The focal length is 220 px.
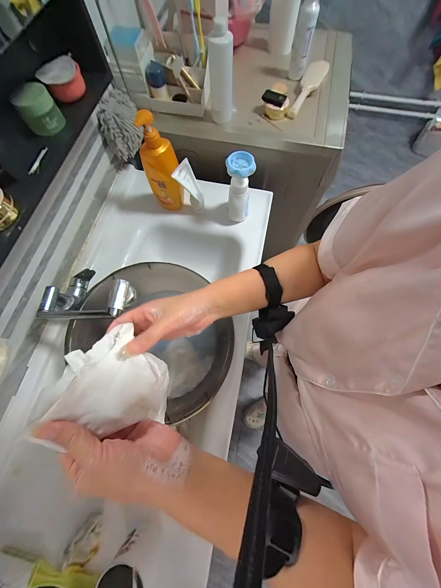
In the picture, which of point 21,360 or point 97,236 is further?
point 97,236

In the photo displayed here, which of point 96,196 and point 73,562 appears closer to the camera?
point 73,562

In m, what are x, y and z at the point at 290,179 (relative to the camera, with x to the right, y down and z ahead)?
(0.239, -0.385, 0.756)

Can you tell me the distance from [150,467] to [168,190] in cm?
62.7

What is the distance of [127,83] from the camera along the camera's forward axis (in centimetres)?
59.0

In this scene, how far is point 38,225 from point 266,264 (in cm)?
50.2

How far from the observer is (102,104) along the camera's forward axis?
1.883ft

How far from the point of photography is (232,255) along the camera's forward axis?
74.4 centimetres

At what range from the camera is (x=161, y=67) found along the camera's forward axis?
0.583 metres

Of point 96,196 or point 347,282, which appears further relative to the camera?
point 96,196

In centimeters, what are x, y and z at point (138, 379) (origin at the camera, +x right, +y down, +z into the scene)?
(-8.7, 9.3, 24.3)

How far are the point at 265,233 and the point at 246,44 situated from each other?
0.573 metres

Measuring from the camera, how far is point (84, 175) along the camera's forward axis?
1.910 ft

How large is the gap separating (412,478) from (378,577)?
9.9 cm

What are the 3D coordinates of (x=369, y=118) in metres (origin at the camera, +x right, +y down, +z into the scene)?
(0.974, -1.135, 1.446)

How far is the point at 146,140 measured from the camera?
1.661ft

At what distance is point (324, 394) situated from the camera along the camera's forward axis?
275 millimetres

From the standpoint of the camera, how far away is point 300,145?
63.0 centimetres

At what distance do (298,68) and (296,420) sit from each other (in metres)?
0.955

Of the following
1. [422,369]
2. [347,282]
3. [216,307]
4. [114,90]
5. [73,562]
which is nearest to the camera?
[422,369]

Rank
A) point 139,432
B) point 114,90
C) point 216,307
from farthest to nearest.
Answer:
point 114,90 → point 216,307 → point 139,432

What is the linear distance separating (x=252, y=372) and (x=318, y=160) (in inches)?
43.58

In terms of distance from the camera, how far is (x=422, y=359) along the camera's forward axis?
0.160 metres
